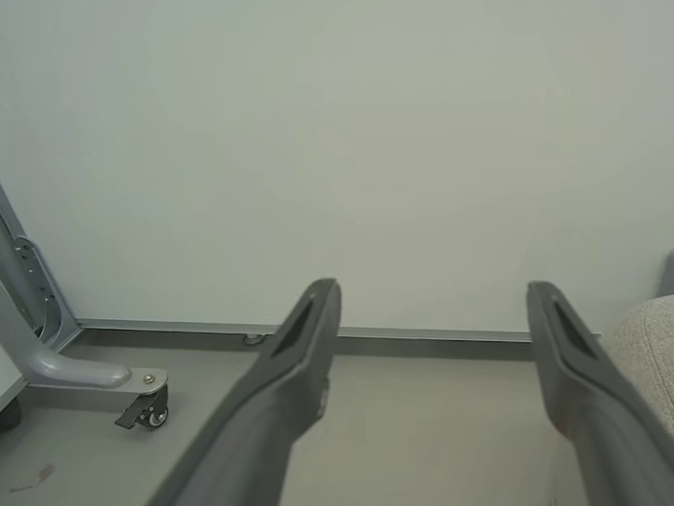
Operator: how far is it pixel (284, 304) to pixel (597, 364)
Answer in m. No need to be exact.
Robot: Close to 0.69 m.
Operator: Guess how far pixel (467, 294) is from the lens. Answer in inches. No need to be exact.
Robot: The depth is 26 in.
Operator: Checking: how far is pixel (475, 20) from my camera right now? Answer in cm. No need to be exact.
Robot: I'd say 49 cm.
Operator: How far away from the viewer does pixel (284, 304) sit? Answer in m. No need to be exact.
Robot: Estimated at 0.75 m.
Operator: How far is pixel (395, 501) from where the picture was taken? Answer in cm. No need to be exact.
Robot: The depth is 57 cm.
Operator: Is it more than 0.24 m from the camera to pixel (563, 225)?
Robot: Yes
